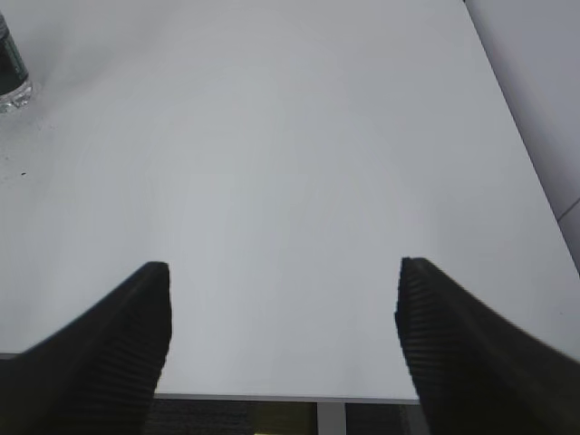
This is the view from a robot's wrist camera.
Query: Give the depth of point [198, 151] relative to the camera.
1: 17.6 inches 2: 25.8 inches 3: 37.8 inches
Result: 1
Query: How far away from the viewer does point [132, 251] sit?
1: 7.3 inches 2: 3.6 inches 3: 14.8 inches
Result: 3
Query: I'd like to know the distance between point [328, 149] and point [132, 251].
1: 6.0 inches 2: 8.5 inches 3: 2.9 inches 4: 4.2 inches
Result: 2
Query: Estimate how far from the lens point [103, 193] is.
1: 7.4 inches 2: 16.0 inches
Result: 2
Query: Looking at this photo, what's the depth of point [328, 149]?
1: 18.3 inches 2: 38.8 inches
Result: 1
